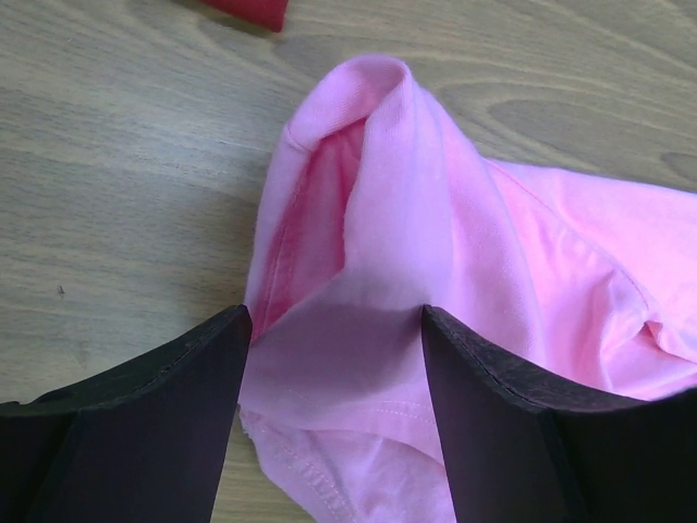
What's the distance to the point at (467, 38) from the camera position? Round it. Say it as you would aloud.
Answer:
Seven inches
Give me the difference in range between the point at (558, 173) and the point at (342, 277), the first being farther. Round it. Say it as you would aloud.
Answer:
Two inches
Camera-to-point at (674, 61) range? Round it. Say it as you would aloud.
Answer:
Eight inches
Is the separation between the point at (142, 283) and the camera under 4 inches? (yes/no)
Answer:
No
